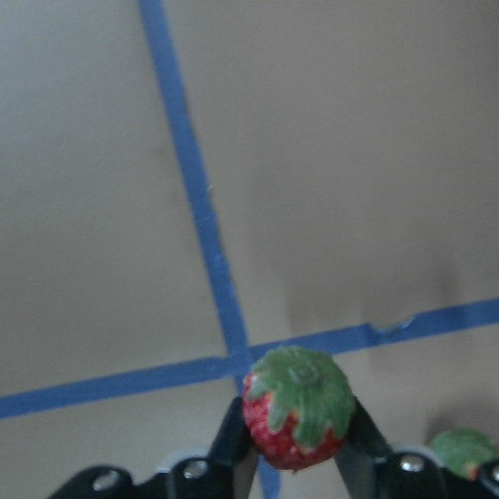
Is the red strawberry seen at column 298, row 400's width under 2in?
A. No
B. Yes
B
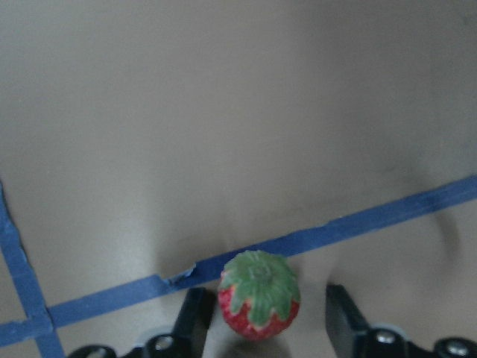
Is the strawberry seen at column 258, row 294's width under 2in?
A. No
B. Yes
B
